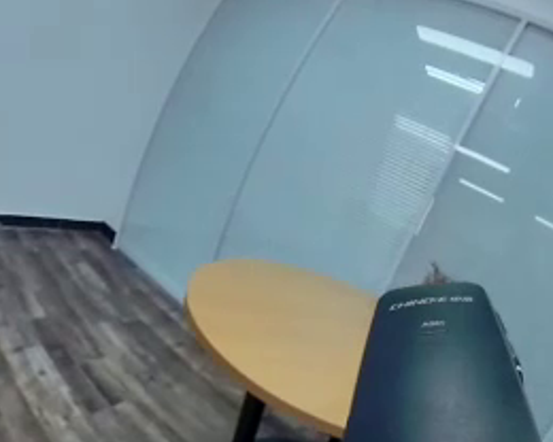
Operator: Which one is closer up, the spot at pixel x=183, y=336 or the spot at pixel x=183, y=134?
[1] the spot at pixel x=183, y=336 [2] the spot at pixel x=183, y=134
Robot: 1
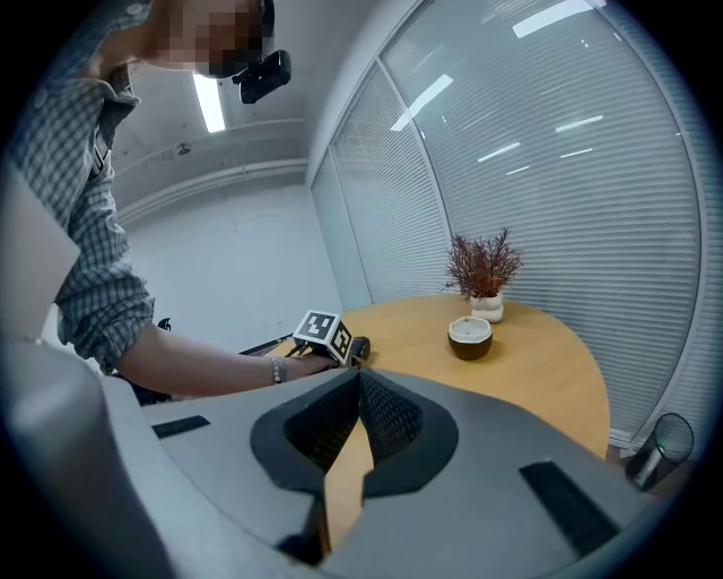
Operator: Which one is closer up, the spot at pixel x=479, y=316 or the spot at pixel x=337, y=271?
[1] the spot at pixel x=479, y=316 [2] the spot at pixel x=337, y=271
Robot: 1
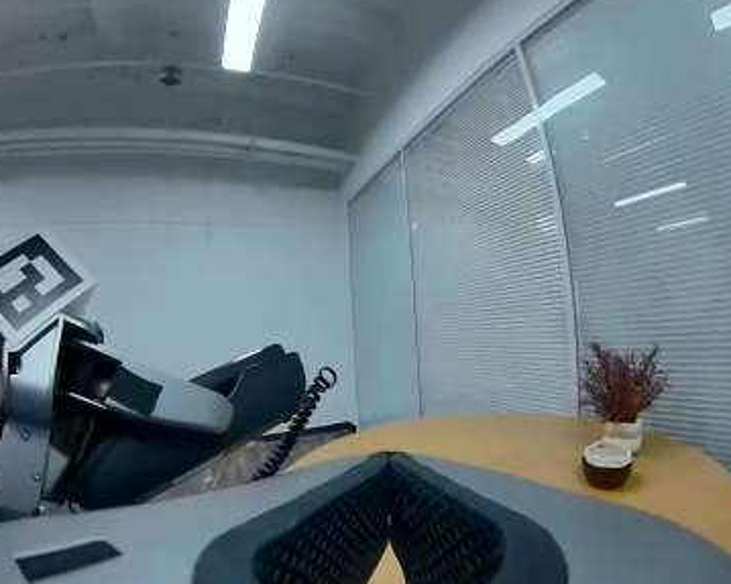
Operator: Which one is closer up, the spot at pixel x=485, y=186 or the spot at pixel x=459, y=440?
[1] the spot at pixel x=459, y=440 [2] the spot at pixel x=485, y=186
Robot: 1
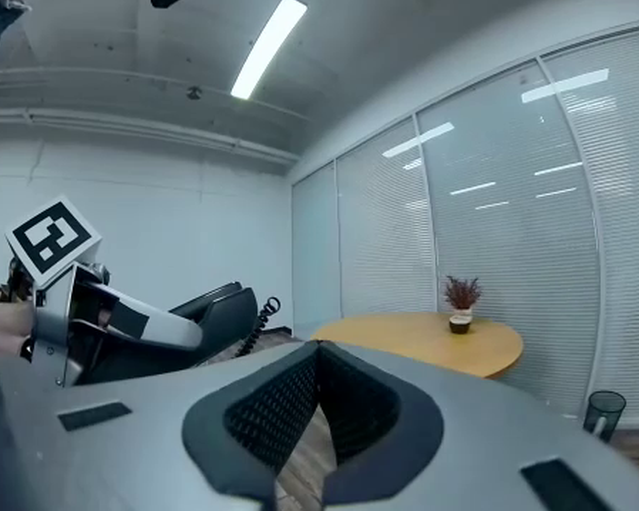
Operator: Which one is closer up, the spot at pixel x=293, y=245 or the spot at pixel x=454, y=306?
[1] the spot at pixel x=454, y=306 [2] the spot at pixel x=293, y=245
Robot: 1
